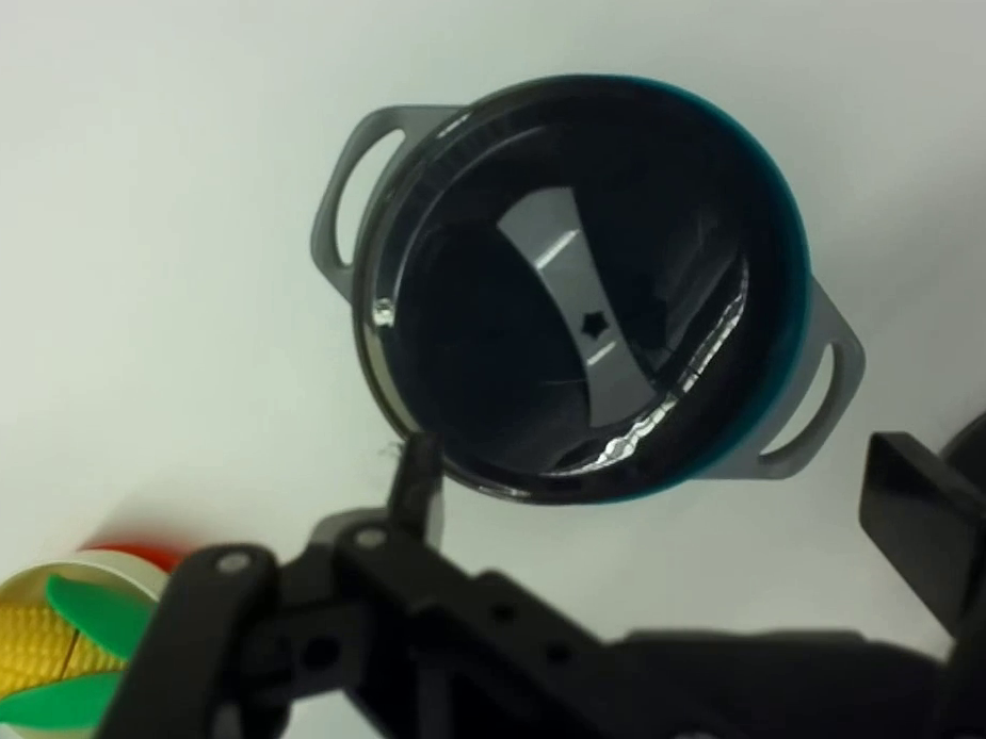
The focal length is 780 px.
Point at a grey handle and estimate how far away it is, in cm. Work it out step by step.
Position in the image: (744, 463)
Opposite edges: (749, 478), (843, 321)
Size in pixels = √((843 - 749)² + (478 - 321)²) = 183 px
Actual size ≈ 4.9 cm
Depth = focal length × actual size / size in pixels = 780 × 4.9 / 183 = 20.9 cm
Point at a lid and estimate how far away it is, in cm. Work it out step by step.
Position in the image: (568, 284)
Opposite edges: (531, 494), (610, 78)
Size in pixels = √((610 - 531)² + (494 - 78)²) = 423 px
Actual size ≈ 10.8 cm
Depth = focal length × actual size / size in pixels = 780 × 10.8 / 423 = 19.9 cm
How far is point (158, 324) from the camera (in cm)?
28.9
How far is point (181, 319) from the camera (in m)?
0.289
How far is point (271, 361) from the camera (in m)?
0.293
